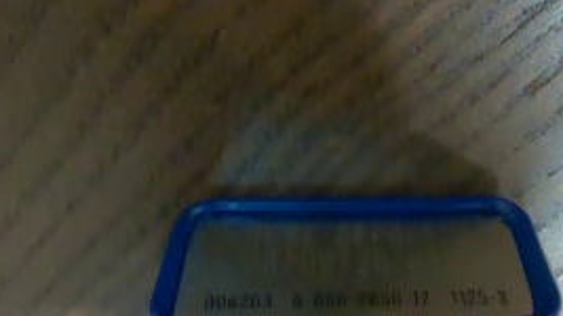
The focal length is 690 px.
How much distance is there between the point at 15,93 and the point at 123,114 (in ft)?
0.037

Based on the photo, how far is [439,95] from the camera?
0.072 metres

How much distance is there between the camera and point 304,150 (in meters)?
0.077

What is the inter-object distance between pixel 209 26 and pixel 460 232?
0.113 ft

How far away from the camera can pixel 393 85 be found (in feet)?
0.234

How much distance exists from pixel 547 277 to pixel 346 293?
0.021m

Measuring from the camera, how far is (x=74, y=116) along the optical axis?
0.249ft

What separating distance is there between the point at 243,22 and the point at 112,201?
28 mm

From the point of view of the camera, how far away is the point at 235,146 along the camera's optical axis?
0.252 ft

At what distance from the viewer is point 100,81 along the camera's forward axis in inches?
2.89

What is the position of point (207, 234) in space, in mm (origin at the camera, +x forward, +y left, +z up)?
(77, 8, -8)

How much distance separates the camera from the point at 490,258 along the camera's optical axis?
71 mm

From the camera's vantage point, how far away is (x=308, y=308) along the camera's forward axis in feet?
0.224

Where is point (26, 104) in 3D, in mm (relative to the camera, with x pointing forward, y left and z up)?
(76, 27, 6)

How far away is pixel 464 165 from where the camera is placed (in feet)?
0.250

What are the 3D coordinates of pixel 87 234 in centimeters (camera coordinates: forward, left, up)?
(8.5, 2.3, -0.9)

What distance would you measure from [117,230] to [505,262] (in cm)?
4.5
